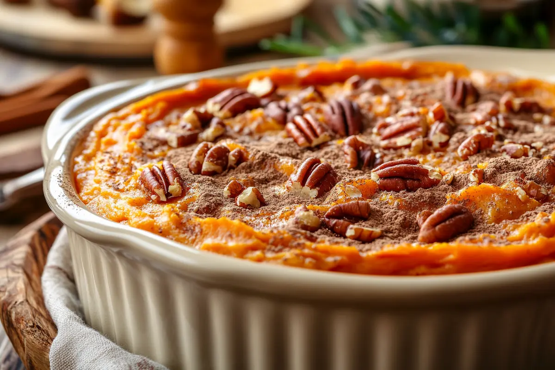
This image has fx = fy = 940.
The distance from the pecan half at pixel (x=405, y=175) to the dish handle at pixel (x=89, y=108) is 17.4 cm.
The camera is separated from the pecan half at pixel (x=405, y=175) by 40.6 cm.
Physically, the pecan half at pixel (x=405, y=175) is about 3.1 cm in length.
Relative to the camera, the dish handle at pixel (x=89, y=108) sits at a depth of 48.5 cm.
